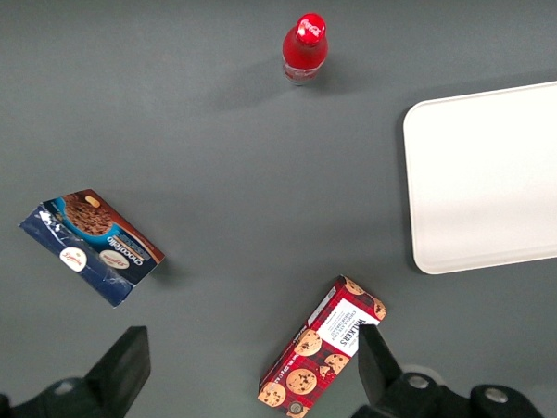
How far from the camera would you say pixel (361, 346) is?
138 millimetres.
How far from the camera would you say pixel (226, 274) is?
560 millimetres.
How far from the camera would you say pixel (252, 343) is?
587 millimetres.
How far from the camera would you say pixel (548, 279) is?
565 millimetres.
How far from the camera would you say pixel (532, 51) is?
495 millimetres.
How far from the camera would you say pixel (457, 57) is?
497 millimetres.
